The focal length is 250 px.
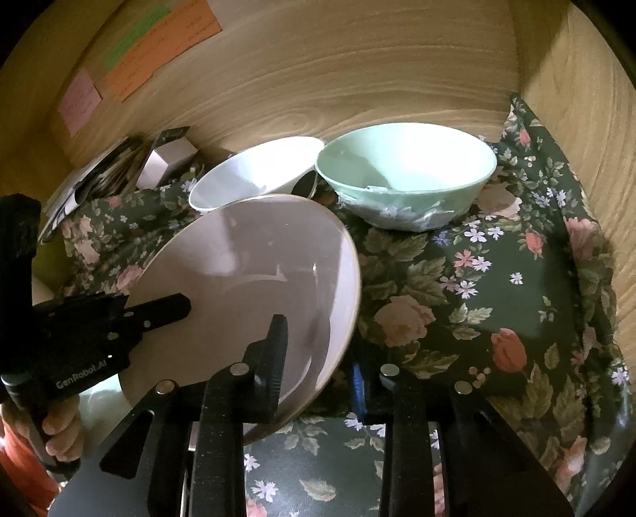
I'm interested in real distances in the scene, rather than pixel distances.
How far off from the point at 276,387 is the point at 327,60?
11.14 inches

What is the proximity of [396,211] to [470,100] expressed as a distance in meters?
0.204

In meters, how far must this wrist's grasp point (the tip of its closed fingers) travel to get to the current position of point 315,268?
0.037

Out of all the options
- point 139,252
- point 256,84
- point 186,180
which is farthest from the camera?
point 139,252

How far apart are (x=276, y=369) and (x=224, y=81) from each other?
30.4cm

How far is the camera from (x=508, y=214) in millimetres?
151

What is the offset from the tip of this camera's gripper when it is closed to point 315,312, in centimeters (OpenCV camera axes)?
(0.1, -0.9, 0.8)

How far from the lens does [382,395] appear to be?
0.220 ft

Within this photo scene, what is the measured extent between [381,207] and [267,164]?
18.7 cm

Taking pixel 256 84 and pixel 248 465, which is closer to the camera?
pixel 248 465

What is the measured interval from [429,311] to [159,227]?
0.341m

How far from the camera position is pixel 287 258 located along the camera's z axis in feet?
0.533

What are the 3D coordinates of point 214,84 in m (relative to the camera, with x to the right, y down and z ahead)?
(-0.118, -0.217, 0.223)

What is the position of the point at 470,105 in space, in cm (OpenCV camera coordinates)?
(18.1, -18.0, 19.3)

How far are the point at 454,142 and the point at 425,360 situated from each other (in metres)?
0.189

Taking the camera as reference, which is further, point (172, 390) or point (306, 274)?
point (306, 274)

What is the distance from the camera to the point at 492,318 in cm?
11.7

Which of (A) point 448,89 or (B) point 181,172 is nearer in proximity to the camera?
(A) point 448,89

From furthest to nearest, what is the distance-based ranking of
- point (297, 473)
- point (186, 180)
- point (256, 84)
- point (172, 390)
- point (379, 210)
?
point (186, 180)
point (256, 84)
point (379, 210)
point (297, 473)
point (172, 390)

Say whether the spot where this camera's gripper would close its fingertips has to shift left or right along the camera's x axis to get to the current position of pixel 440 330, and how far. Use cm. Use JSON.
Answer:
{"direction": "right", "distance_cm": 7.4}

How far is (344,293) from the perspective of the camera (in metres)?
0.106

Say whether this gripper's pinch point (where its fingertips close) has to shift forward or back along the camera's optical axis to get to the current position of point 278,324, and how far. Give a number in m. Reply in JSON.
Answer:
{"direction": "back", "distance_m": 0.023}

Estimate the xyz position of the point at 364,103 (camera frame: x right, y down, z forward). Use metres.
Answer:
(0.059, -0.180, 0.229)

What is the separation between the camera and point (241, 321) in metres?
0.160

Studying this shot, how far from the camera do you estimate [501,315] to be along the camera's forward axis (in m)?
0.115

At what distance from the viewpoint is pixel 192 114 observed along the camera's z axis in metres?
0.257

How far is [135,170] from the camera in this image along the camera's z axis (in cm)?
24.3
